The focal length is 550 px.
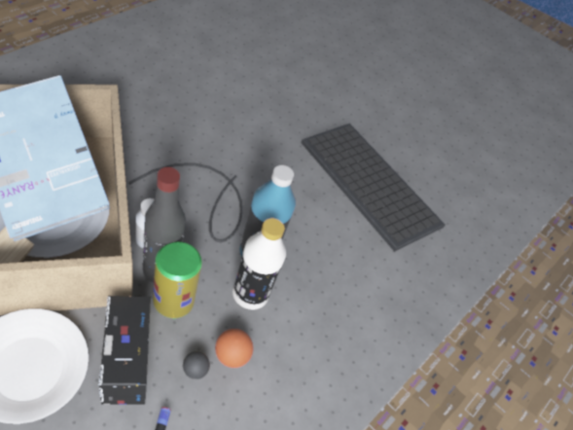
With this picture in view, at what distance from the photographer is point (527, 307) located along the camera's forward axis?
6.651 ft

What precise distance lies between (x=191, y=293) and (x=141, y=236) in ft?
0.502

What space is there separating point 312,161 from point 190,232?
1.040 ft

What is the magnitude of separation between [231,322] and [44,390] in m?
0.290

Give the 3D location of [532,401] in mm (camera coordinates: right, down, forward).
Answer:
(765, 584, 1799)

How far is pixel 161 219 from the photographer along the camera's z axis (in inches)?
29.86

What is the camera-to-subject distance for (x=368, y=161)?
3.738 feet

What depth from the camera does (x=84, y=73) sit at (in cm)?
114.3

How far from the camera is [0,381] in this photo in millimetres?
721

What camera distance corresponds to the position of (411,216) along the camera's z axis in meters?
1.072

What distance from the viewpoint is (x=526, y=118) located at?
1380 millimetres

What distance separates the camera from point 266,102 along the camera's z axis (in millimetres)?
1211

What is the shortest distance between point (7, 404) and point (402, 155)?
880mm

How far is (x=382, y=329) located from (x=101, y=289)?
1.497 feet

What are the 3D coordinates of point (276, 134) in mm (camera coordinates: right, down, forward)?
(-22, -167, 1156)

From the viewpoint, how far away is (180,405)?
76.6 cm

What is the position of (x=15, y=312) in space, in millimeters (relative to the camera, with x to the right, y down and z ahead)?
(-395, 142, 767)
